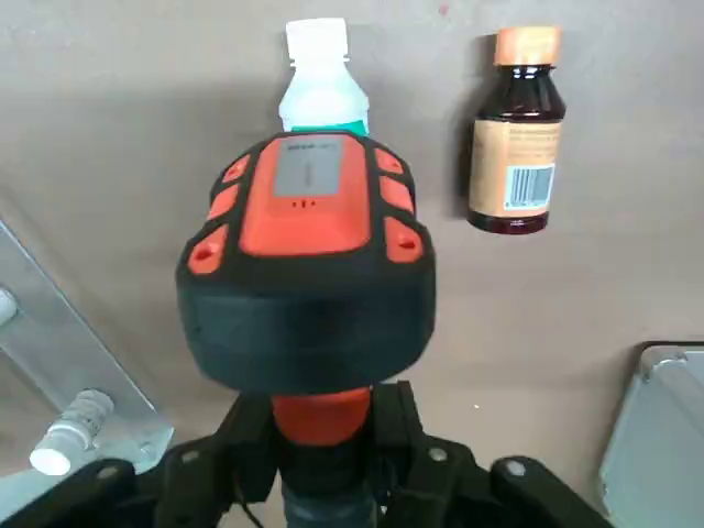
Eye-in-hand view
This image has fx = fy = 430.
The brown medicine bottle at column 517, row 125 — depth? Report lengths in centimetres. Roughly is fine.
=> Approx. 20 cm.
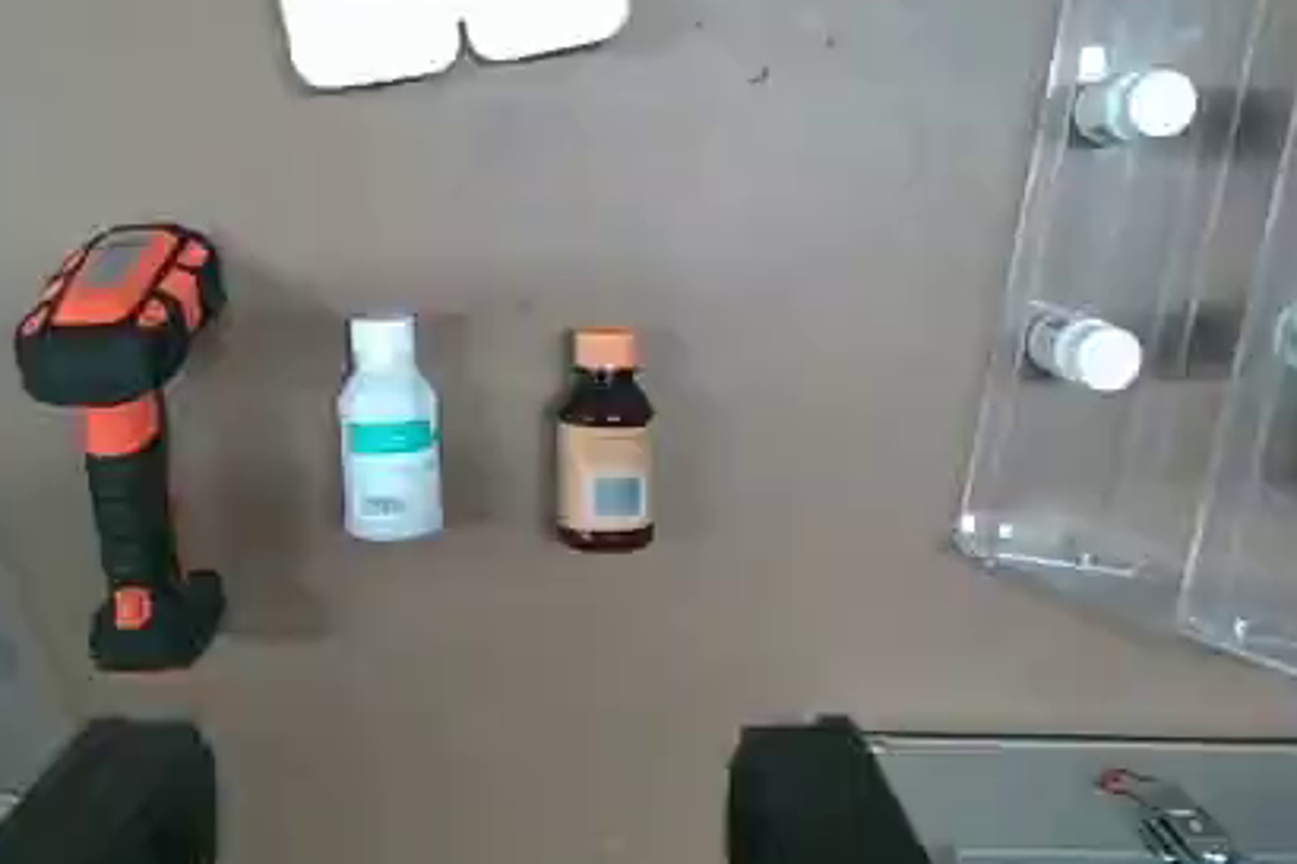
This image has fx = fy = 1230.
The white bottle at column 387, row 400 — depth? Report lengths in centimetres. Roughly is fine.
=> Approx. 55 cm.
